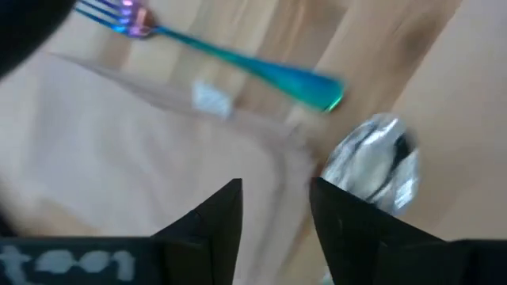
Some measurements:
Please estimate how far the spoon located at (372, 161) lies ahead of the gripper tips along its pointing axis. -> The spoon located at (372, 161): 1.5 cm.
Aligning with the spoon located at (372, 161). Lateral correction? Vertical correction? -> Approximately 4.5 cm to the right and 0.6 cm up.
